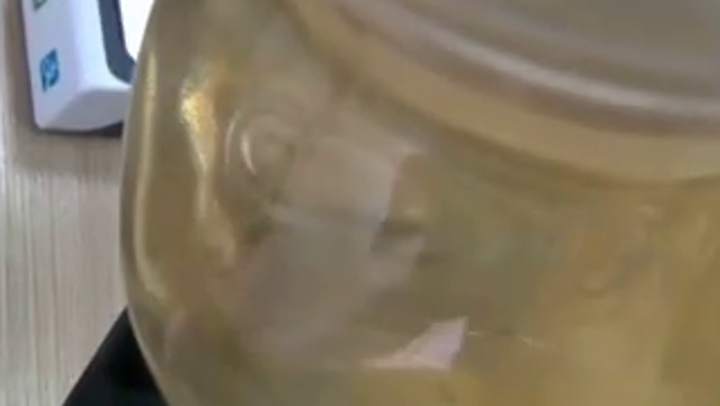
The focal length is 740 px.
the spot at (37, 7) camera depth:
38 centimetres
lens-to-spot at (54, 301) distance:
36 centimetres
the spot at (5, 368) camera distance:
34 centimetres
